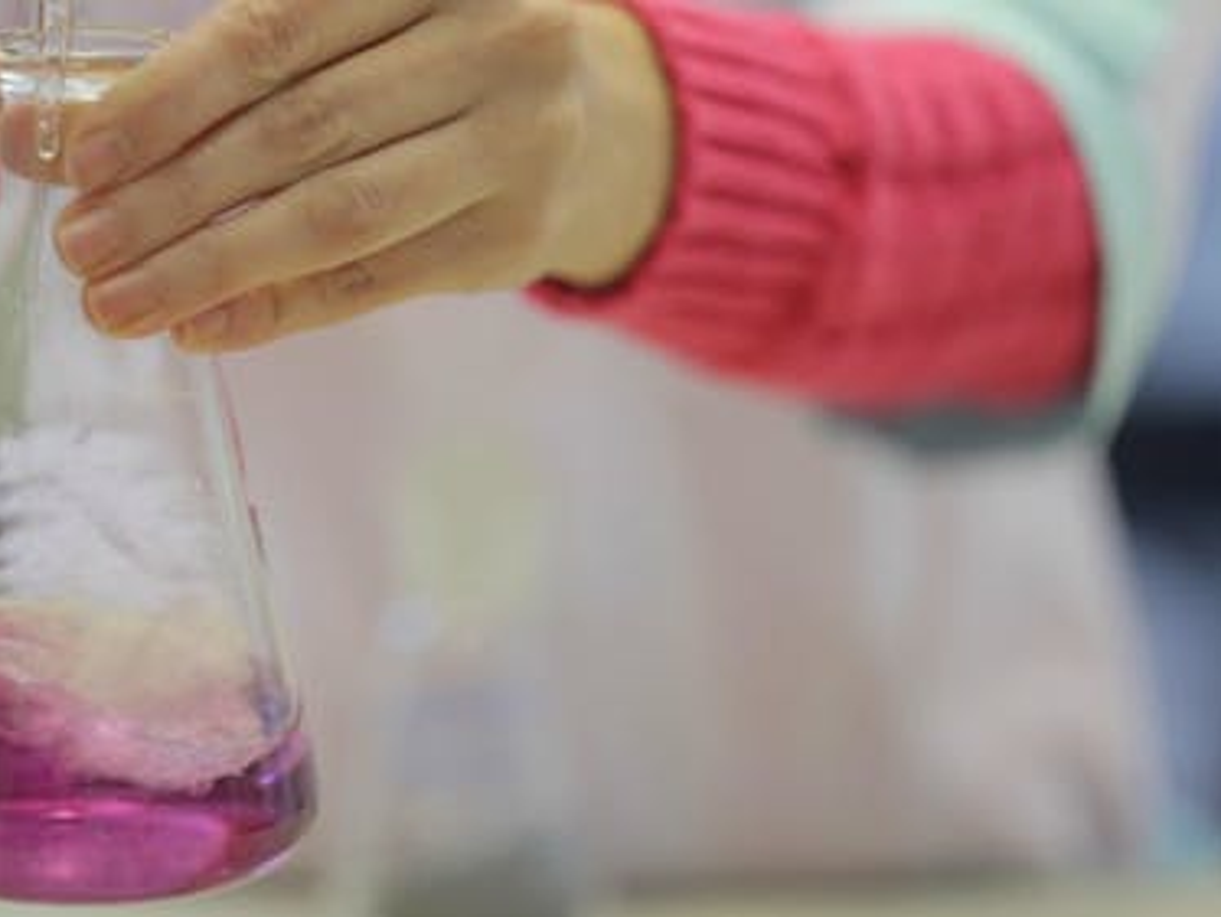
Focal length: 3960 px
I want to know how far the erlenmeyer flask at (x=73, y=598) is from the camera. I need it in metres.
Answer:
It's about 0.643 meters away.
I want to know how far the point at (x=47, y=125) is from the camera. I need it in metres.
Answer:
It's about 0.630 meters away.
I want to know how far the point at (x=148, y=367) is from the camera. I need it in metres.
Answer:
It's about 0.657 meters away.
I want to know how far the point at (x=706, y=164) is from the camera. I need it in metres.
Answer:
It's about 0.816 meters away.
